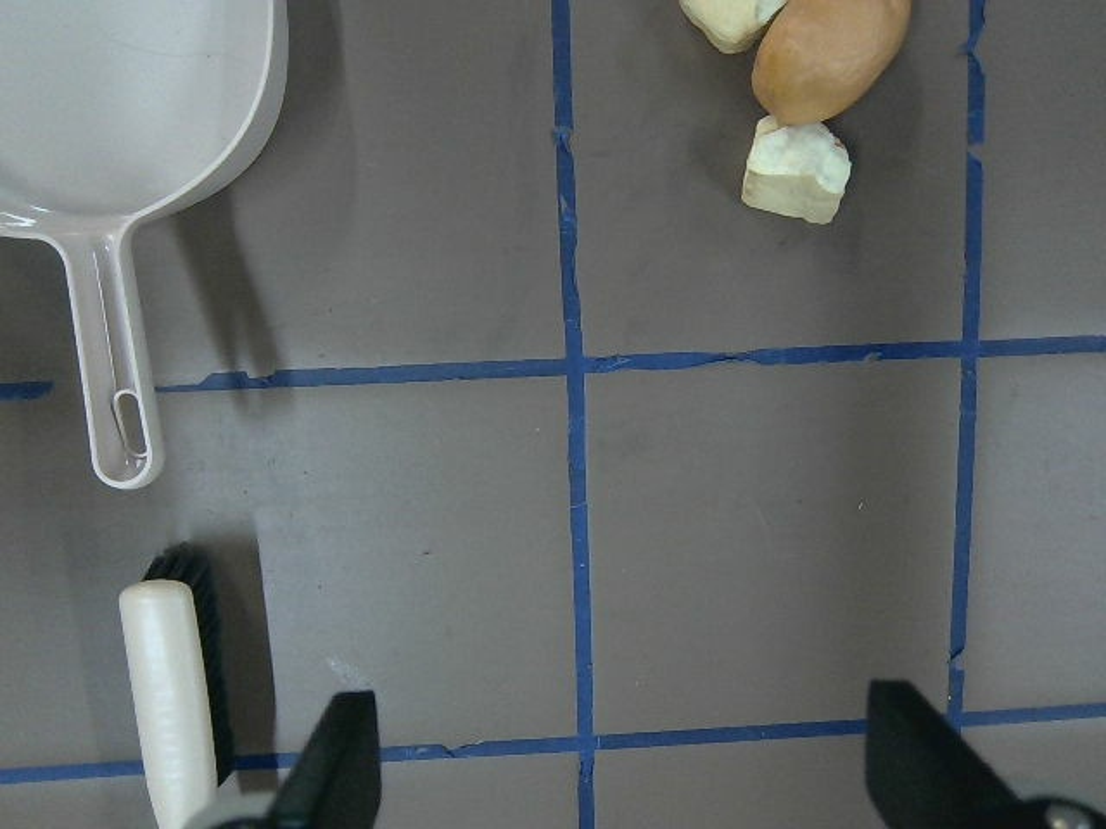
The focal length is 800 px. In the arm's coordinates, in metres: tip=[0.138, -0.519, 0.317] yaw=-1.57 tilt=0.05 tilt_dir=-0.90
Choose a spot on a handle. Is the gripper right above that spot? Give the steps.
Handle: at (121, 406)
Where the gripper would land: (557, 468)
Offset right in the picture ≈ -0.217 m
Offset up in the picture ≈ 0.048 m
Picture right, in the arm's axes = (cos(yaw), sin(yaw)) = (cos(-1.57), sin(-1.57)) = (0.001, -1.000)
Picture up, in the arm's axes = (-sin(yaw), cos(yaw)) = (1.000, 0.001)
Move = offset right × picture right + offset up × picture up = -0.217 × (0.001, -1.000) + 0.048 × (1.000, 0.001) = (0.048, 0.217) m
Target = tip + move = (0.138, -0.519) + (0.048, 0.217) = (0.186, -0.302) m
Length of the move = √(0.048² + 0.217²) = 0.222 m
Lined up (within 0.02 m)? 0.222 ≥ 0.02, so no
